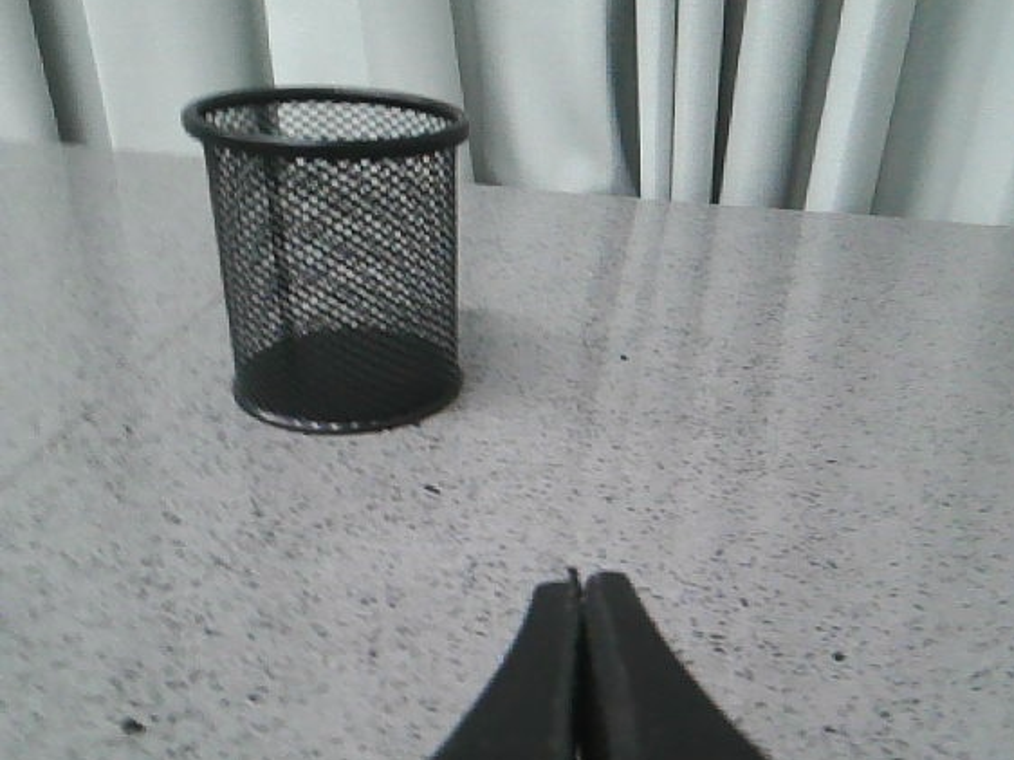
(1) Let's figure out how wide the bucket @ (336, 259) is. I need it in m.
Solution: roughly 0.074 metres
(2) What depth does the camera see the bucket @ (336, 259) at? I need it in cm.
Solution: Somewhere near 26.8 centimetres.
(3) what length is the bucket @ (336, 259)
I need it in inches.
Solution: Maybe 4.9 inches.
